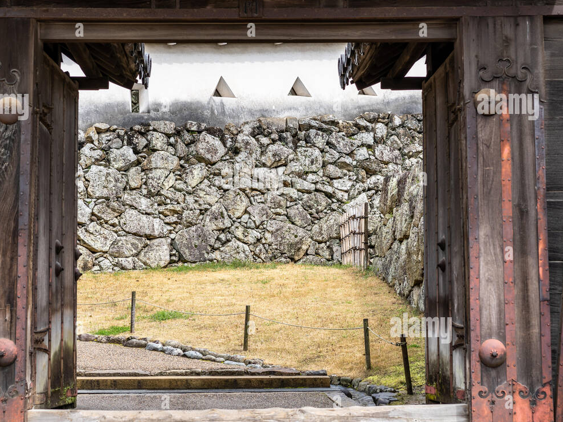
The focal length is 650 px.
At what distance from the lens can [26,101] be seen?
15.5 feet

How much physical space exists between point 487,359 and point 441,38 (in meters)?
2.42

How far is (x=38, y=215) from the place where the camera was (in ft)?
16.8

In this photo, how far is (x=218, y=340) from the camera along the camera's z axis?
11728mm

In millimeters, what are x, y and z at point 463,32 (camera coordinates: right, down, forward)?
(1364, -1337, 4959)

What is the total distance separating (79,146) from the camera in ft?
64.3

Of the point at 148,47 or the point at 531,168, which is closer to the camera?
the point at 531,168

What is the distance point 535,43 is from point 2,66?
13.0 feet

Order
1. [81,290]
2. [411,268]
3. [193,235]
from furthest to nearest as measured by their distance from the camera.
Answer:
[193,235] → [81,290] → [411,268]

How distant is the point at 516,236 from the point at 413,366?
5112 millimetres

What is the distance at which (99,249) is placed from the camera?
18.8 m

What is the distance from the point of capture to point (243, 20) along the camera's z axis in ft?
16.3

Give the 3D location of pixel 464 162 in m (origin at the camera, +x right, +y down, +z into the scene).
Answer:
(1.36, -0.36, 4.94)

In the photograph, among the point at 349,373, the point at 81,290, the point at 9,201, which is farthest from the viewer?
the point at 81,290

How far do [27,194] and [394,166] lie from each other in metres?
17.0

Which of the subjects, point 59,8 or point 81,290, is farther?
point 81,290

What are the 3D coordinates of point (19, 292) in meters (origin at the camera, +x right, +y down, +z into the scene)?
(-1.87, 0.58, 4.59)

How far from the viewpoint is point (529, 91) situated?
494 centimetres

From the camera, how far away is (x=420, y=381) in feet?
28.4

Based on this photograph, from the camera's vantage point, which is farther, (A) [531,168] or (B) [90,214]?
(B) [90,214]

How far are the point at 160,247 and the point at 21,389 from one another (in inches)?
575

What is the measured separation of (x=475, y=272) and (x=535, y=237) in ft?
1.67

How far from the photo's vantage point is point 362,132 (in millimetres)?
21058
